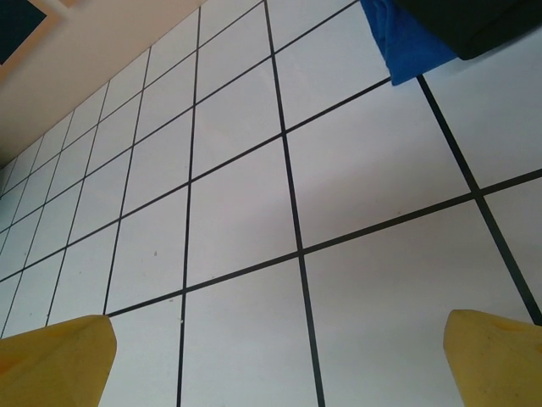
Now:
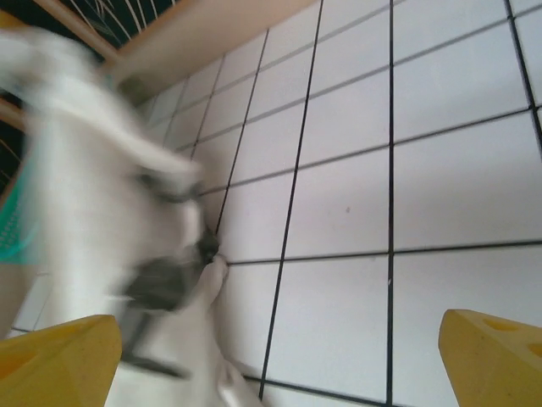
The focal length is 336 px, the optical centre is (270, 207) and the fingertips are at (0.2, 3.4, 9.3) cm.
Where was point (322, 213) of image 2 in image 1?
[136, 261]
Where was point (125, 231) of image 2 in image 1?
out of view
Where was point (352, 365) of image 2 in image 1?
out of view
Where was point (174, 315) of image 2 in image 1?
out of view
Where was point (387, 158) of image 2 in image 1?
[186, 197]
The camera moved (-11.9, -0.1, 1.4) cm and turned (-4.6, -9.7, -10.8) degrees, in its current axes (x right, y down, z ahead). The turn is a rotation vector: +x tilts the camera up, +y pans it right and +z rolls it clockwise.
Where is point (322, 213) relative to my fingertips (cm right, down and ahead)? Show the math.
In image 1: (136, 261)
Lens distortion: small
Without the rotation = (136, 261) rotated by (4.6, 9.7, 10.8) degrees = (194, 212)
Disparity in x = 194 − 322 = -128 px
Pixels from centre = 194 − 270 = -76 px
Depth = (focal length × move right − pixels from centre × move ahead) ÷ disparity = (336 × (-11.9) − (-76) × 1.4) ÷ (-128) = (-3998.4 − (-106.4)) ÷ (-128) = -3892 ÷ (-128) = 30.4 cm
Right of the camera = (x − centre x) × depth ÷ focal length = (322 − 270) × 30.4 ÷ 336 = 4.7 cm
Down from the camera = (y − centre y) × depth ÷ focal length = (213 − 207) × 30.4 ÷ 336 = 0.5 cm
Offset = (right, down, depth) − fingertips = (4.7, 0.5, 30.4) − (0.2, 3.4, 9.3) = (4.5, -2.9, 21.1) cm
Between the fingers? no
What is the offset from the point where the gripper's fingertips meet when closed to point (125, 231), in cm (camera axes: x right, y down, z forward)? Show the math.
In image 1: out of view, so can't triangulate
Estimated depth ≈ 30.0 cm
Right of the camera = (x − centre x) × depth ÷ focal length = (125 − 270) × 30.0 ÷ 336 = -12.9 cm
Down from the camera = (y − centre y) × depth ÷ focal length = (231 − 207) × 30.0 ÷ 336 = 2.1 cm
Offset = (right, down, depth) − fingertips = (-12.9, 2.1, 30.0) − (0.2, 3.4, 9.3) = (-13.1, -1.3, 20.7) cm
Between the fingers? no
